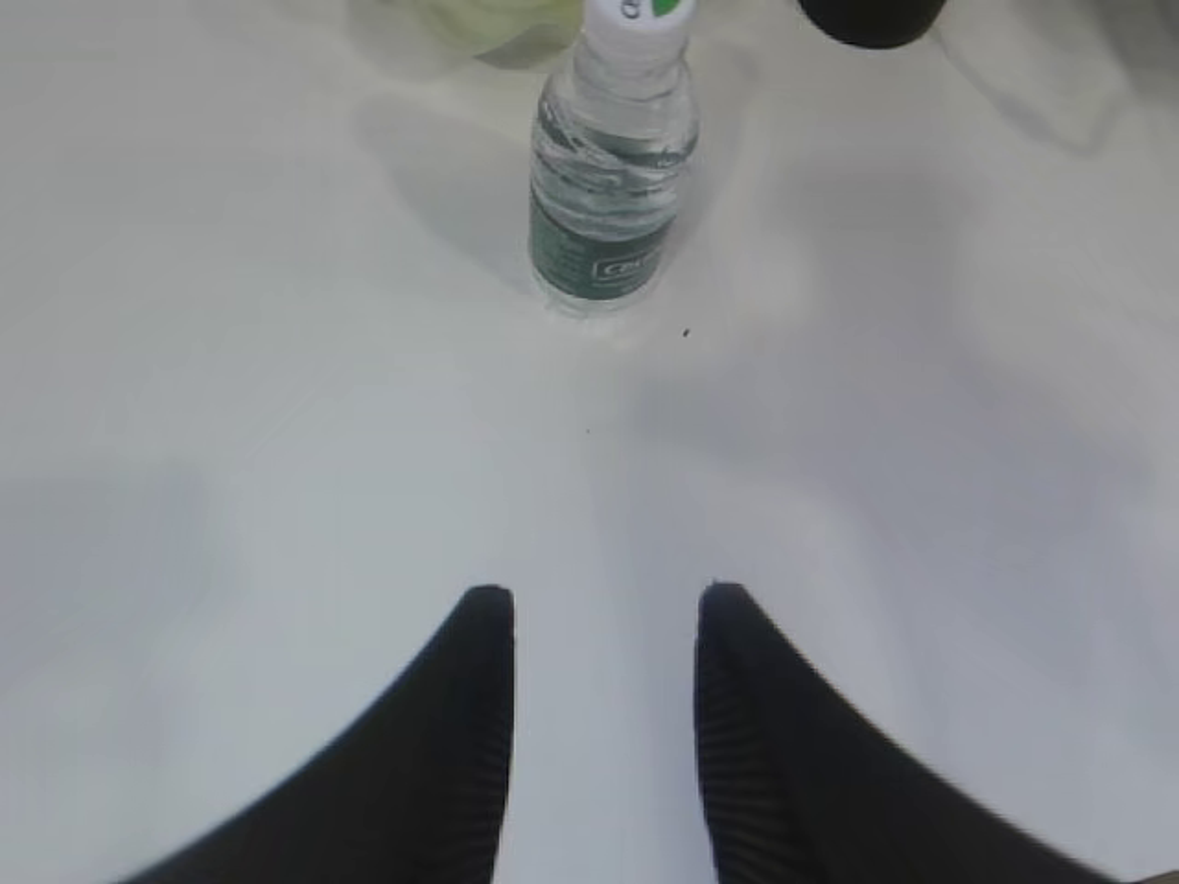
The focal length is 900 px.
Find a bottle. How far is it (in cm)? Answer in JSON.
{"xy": [616, 127], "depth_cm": 29.5}
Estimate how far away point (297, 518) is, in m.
0.382
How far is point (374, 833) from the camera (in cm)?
6.7
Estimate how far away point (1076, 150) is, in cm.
46.3
